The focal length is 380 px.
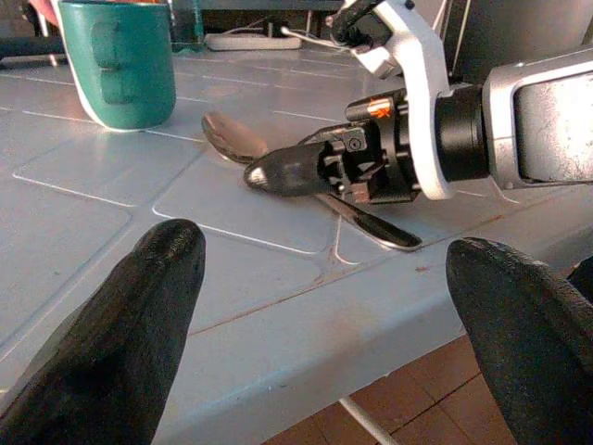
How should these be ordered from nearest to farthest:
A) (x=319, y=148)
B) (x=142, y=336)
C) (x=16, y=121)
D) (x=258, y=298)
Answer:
(x=142, y=336) < (x=258, y=298) < (x=319, y=148) < (x=16, y=121)

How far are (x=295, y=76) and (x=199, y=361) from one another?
47.5 cm

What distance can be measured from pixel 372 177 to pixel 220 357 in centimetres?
10.9

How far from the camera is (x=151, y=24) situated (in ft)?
0.898

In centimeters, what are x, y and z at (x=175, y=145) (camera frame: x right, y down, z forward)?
(-10.0, -6.1, 29.7)

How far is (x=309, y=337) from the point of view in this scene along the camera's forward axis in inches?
5.69

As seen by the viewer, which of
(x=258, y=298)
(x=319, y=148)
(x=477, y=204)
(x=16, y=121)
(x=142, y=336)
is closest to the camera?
(x=142, y=336)

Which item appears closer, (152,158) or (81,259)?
(81,259)

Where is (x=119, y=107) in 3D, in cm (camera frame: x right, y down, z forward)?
(-14.1, -8.9, 28.8)

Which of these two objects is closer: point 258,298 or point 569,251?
point 258,298

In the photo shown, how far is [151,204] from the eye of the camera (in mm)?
219

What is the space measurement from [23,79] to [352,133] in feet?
1.602

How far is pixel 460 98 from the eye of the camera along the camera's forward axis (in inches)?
6.57

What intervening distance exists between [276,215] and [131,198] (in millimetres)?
88

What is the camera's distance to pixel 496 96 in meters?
0.153

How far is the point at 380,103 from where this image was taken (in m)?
0.183

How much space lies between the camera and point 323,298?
16.2cm

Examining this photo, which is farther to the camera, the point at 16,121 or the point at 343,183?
the point at 16,121

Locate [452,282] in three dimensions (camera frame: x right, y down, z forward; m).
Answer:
(0.039, 0.016, 0.097)

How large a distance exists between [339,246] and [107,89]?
0.707 feet

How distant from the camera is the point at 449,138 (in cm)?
16.8

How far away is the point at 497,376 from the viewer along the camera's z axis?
0.255 ft

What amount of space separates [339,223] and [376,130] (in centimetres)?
5.5
